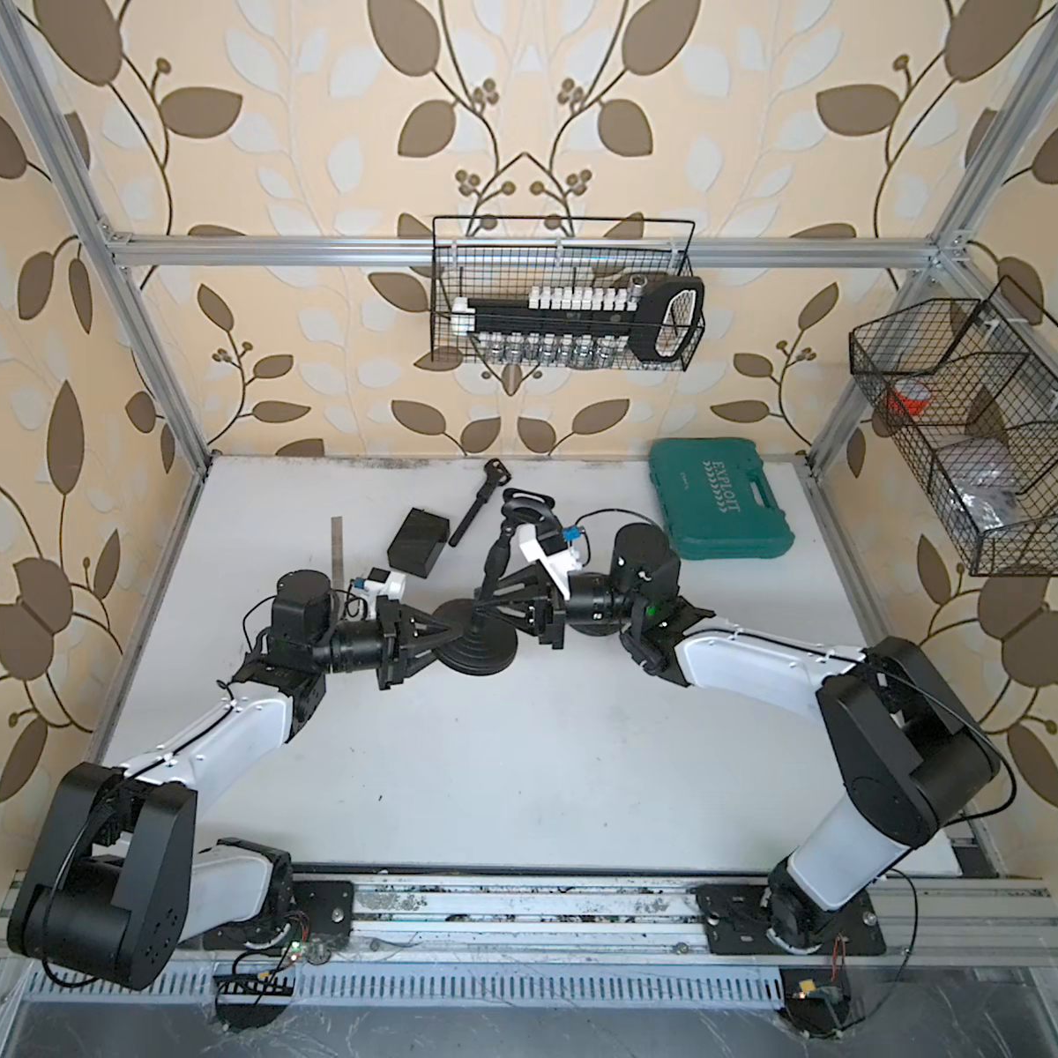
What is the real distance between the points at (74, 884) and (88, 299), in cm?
81.4
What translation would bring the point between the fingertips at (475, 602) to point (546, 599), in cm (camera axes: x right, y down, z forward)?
7.8, -0.8, -3.9
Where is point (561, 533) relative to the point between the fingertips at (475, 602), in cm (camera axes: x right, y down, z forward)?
9.1, -8.2, -6.8
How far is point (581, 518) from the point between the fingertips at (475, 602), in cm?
16.4
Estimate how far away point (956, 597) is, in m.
0.933
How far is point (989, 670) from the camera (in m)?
0.876
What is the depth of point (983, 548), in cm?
65.8
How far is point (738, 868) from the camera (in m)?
0.788
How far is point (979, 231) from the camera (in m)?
0.890
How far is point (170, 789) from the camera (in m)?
0.465
